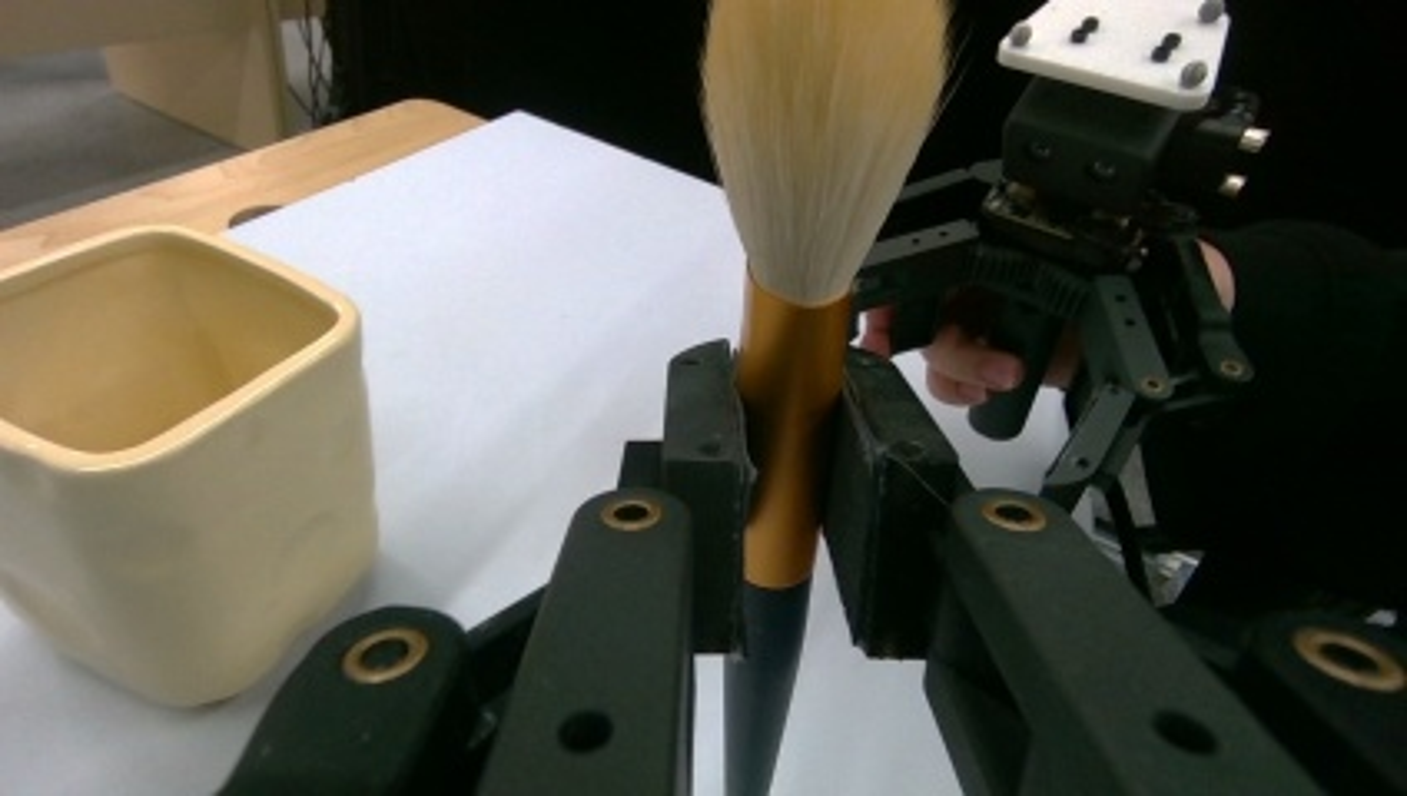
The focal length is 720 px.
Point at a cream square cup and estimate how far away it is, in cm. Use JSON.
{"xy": [187, 495], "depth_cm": 16.2}
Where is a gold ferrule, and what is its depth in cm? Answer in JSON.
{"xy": [794, 336], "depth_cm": 9.0}
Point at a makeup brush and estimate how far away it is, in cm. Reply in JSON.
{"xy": [824, 67], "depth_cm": 7.2}
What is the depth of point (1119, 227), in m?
0.220
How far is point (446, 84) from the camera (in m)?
1.345
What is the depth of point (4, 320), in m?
0.186
